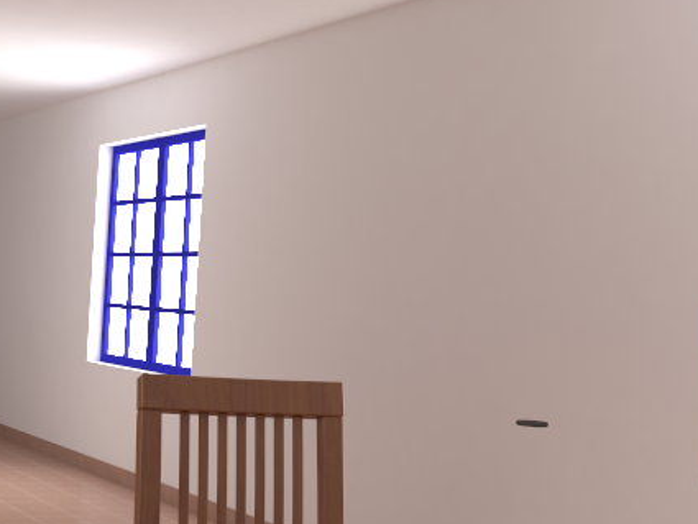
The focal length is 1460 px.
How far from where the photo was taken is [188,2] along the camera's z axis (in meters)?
6.54

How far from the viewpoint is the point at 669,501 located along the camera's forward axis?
4710mm

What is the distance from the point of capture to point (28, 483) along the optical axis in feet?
28.1

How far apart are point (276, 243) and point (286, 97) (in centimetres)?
73

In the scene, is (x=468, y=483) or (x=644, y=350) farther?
(x=468, y=483)

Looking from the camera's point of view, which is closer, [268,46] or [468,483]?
[468,483]

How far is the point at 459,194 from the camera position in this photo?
5865 millimetres

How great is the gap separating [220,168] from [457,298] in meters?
2.42

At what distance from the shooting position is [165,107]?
862 centimetres

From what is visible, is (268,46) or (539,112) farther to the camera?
(268,46)

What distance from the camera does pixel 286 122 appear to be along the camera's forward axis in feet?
23.7

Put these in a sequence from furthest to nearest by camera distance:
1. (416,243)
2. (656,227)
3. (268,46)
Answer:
1. (268,46)
2. (416,243)
3. (656,227)

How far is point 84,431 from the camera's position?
31.1ft

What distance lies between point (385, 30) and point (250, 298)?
1.69 metres

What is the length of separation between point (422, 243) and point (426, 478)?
3.17ft

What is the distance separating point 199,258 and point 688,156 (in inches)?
150

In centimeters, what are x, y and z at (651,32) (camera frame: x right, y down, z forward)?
(100, -76, 495)

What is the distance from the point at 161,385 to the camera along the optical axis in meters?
2.24

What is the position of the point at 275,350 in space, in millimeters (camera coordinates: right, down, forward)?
(-366, 438, 7168)

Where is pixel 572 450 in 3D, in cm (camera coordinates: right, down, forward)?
(78, 66, 514)

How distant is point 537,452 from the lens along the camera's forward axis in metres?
5.31

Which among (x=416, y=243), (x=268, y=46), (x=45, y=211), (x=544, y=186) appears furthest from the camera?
(x=45, y=211)

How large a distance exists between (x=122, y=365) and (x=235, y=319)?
1.88 m
